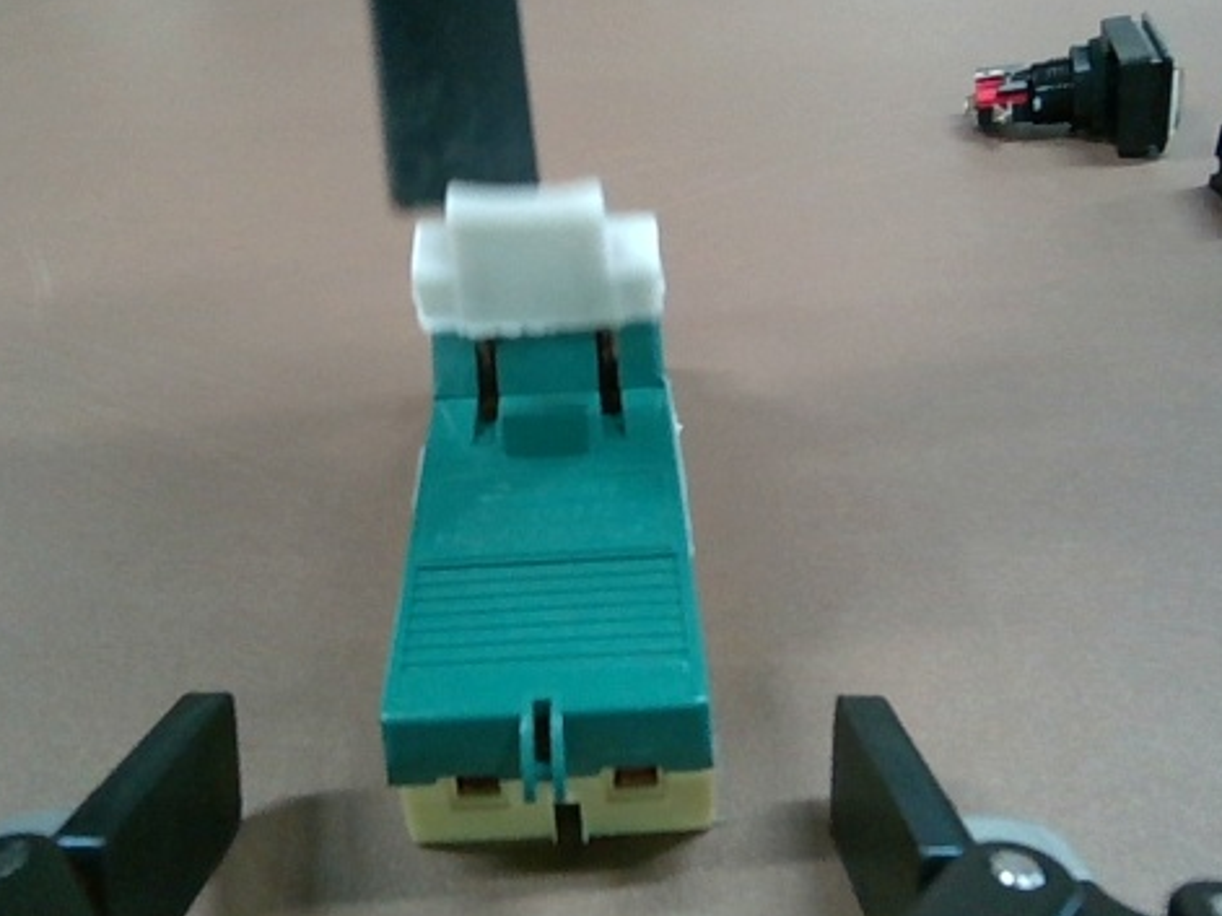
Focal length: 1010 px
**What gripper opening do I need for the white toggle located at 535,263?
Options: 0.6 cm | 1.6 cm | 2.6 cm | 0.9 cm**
2.6 cm

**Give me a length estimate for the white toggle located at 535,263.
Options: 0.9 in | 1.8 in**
1.8 in

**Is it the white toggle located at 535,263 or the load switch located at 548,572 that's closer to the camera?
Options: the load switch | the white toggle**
the load switch

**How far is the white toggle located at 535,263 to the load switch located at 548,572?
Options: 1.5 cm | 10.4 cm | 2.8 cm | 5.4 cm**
5.4 cm

